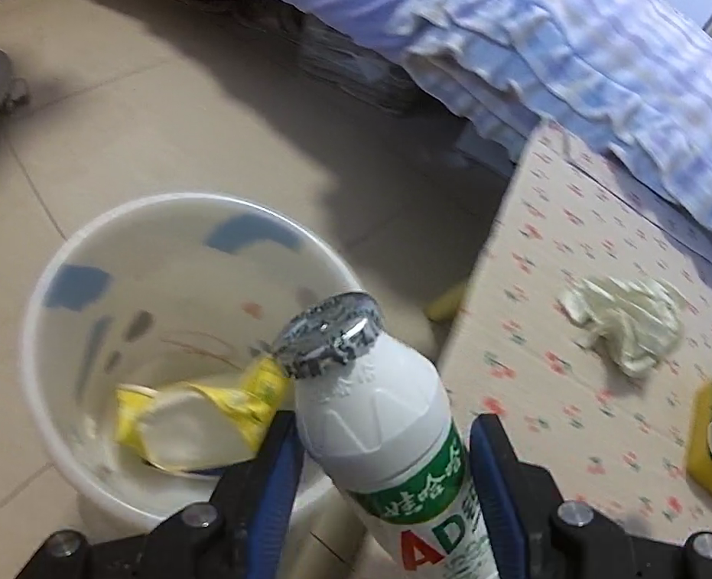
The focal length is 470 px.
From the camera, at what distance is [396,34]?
0.54 m

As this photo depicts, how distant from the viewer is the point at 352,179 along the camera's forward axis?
2.617 feet

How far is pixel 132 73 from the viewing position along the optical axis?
806mm

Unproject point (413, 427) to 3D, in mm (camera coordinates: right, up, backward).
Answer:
(11, -28, -91)

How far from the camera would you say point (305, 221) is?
2.324 feet

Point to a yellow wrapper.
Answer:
(199, 421)

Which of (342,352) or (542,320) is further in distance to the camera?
(542,320)

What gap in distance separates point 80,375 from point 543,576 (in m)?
0.30

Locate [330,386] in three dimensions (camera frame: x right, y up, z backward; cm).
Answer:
(-0.5, -1.9, -9.3)

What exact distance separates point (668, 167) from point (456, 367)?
346 mm

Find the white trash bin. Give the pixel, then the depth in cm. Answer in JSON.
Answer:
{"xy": [53, 317], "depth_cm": 20.4}

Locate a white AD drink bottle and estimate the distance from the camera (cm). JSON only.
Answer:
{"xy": [398, 455], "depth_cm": 9.1}

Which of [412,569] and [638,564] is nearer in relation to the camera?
[638,564]

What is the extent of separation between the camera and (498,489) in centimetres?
8.2

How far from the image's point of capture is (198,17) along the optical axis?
100.6 centimetres

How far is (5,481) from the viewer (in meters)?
0.37

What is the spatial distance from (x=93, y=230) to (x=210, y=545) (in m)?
0.20

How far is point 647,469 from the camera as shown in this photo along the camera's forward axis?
0.24 metres
